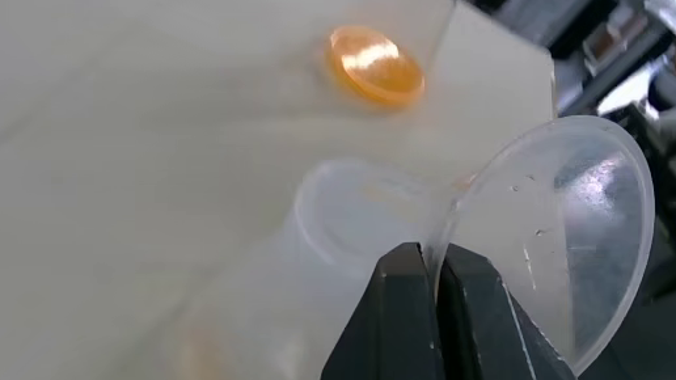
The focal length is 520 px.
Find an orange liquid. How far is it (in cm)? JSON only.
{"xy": [367, 62], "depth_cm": 45.4}
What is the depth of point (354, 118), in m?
0.41
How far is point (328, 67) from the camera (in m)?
0.43
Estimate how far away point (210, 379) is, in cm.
24.8
